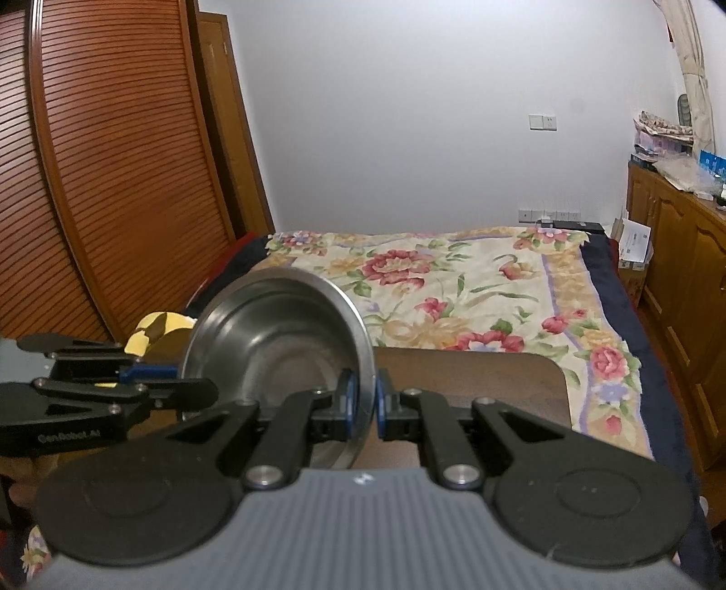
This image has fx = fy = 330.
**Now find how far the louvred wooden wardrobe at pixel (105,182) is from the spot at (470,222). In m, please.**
1.94

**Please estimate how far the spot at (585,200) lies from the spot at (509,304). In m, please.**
1.37

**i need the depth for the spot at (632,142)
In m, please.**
1.35

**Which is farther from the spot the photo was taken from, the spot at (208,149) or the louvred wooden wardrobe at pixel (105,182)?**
spot at (208,149)

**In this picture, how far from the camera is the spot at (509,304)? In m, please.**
0.89

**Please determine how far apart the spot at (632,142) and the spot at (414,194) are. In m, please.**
1.47

